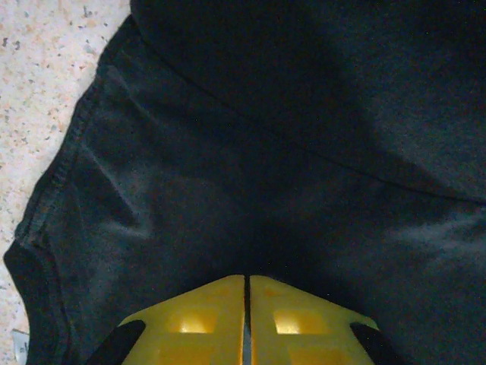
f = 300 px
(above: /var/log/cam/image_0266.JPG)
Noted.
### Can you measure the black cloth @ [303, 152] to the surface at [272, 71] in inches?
1.3 in

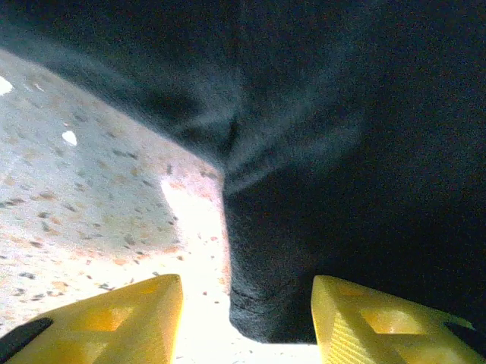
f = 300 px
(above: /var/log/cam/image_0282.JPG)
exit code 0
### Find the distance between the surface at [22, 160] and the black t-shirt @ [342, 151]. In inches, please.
3.4 in

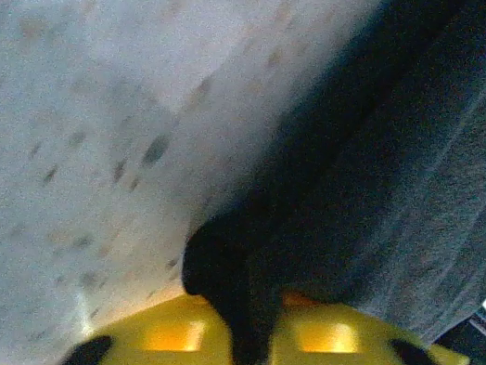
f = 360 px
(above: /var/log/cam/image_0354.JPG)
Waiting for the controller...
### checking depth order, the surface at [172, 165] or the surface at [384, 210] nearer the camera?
the surface at [172, 165]

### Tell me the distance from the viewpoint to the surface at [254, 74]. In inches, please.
2.4 in

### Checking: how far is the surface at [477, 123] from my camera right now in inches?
4.8 in

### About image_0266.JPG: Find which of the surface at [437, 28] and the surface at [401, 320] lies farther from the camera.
the surface at [401, 320]

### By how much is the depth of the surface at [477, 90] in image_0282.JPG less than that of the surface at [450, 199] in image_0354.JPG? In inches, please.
2.1 in

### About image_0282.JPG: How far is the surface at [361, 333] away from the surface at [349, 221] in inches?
1.9 in

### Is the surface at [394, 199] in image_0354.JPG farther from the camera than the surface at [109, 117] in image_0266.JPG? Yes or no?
no

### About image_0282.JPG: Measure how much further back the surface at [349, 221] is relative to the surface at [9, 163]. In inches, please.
1.1 in

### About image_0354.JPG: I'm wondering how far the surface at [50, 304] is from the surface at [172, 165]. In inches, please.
1.3 in

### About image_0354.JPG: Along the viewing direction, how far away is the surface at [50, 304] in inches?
2.5 in

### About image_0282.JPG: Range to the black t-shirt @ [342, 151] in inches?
3.5 in

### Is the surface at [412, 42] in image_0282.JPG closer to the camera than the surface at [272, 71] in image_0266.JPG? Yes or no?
yes

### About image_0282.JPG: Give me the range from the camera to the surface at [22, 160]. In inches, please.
2.9 in

